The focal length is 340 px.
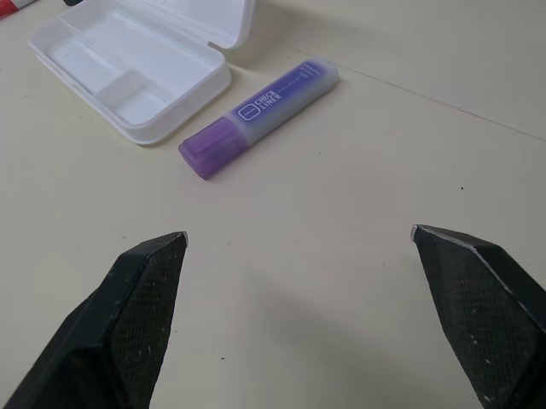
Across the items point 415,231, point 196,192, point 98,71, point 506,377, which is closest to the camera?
point 506,377

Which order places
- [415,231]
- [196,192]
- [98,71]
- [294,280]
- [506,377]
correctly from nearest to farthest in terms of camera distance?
[506,377], [415,231], [294,280], [196,192], [98,71]

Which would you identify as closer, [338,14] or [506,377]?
[506,377]

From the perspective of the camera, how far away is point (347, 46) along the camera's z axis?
0.799ft

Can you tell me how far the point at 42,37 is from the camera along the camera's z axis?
0.302m

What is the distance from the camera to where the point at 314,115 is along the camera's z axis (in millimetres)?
213

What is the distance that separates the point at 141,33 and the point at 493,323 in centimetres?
32.3

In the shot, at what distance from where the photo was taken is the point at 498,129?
0.617 feet

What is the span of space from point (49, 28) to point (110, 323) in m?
0.356

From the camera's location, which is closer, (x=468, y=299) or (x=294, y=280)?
(x=468, y=299)

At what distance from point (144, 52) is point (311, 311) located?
25.2 cm

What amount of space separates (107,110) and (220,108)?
78 millimetres

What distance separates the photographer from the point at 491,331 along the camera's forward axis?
0.220 feet

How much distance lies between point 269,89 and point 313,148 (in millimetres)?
48

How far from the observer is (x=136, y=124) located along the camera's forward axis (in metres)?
0.215

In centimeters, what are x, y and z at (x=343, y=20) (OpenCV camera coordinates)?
(5.9, -14.4, 26.1)

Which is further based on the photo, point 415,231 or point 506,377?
point 415,231

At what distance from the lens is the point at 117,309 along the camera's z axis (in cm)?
6.0

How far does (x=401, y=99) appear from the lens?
210mm

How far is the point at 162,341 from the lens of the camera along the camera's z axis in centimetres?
8.0

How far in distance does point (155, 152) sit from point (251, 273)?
11.5 centimetres

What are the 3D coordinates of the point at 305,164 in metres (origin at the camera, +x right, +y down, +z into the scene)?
(0.022, -0.023, 0.194)

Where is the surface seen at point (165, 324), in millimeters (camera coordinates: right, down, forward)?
(-25, 30, 83)
